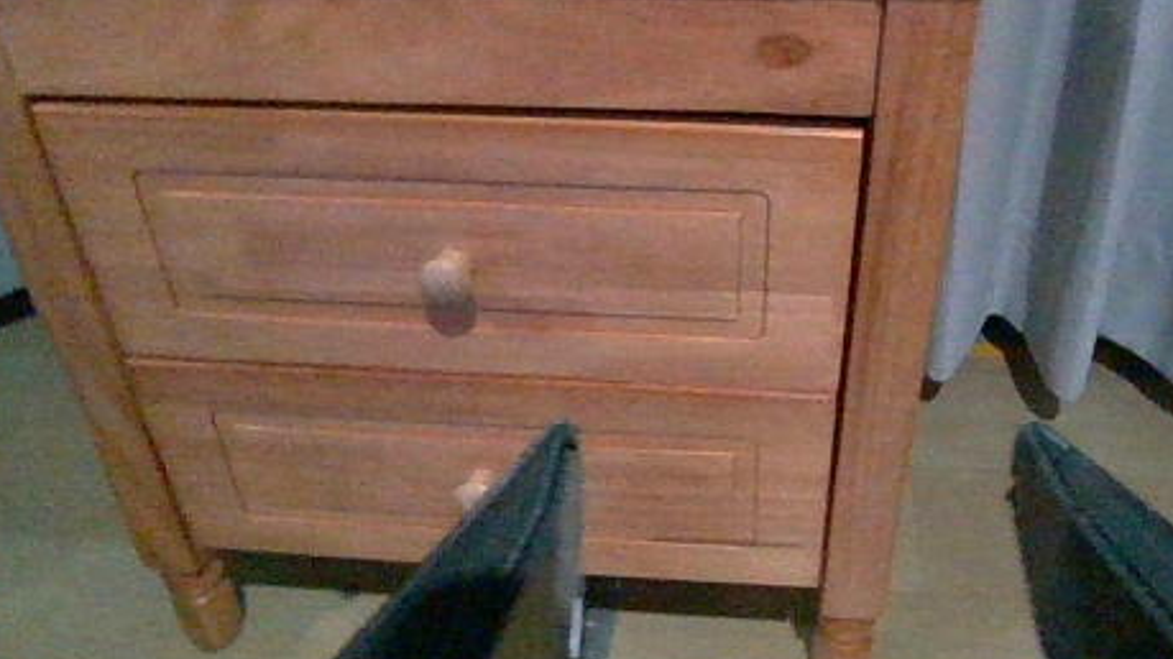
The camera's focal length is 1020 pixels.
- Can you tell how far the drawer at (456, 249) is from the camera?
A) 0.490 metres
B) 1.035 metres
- A)
